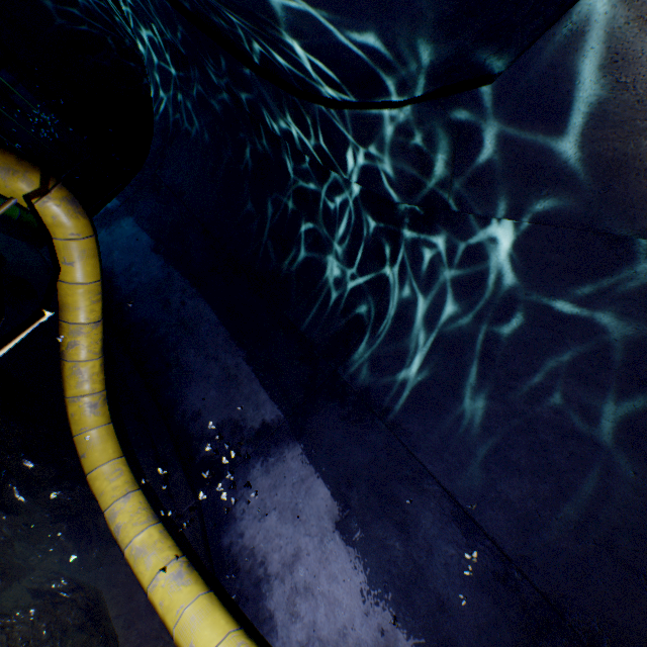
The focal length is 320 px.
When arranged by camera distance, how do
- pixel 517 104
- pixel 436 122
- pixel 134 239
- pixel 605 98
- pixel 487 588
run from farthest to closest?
pixel 134 239 > pixel 487 588 > pixel 436 122 > pixel 517 104 > pixel 605 98

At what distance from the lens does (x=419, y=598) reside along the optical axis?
251 cm

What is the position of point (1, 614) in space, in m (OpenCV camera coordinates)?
(-2.33, 2.10, 2.34)

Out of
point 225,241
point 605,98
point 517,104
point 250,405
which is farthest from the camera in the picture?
point 225,241

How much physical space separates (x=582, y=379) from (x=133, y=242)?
7.25 m

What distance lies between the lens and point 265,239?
557 centimetres

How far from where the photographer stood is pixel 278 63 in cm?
306

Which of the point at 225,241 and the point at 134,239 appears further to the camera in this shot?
the point at 134,239

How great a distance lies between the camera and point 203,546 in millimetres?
3771

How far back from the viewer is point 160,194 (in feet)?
21.4

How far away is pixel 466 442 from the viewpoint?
2861mm

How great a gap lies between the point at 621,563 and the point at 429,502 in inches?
49.7

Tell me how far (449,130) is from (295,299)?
345 cm

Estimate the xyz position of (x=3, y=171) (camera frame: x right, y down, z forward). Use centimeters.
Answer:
(-272, -129, 275)

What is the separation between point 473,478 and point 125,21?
9.37m

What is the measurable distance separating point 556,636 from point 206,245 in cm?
653

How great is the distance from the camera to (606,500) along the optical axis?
2057mm

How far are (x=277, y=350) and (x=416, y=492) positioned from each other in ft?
9.17

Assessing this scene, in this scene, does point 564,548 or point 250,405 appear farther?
point 250,405

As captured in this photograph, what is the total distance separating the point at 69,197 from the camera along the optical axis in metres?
3.10

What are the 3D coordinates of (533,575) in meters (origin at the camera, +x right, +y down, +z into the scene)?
(1.44, 1.73, 2.22)

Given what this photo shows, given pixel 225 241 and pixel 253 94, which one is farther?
pixel 225 241

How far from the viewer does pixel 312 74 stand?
276 cm
